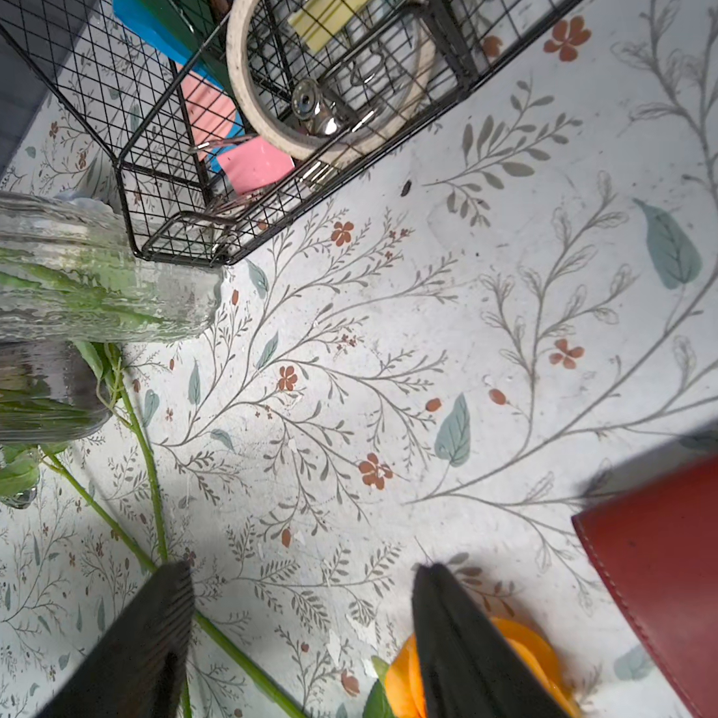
Laterally, the green stem near (x=266, y=684) lies away from the gripper tips by 2.7 centimeters to the left.
In image space, the end effector points at the green stem near (x=266, y=684) after moving down.
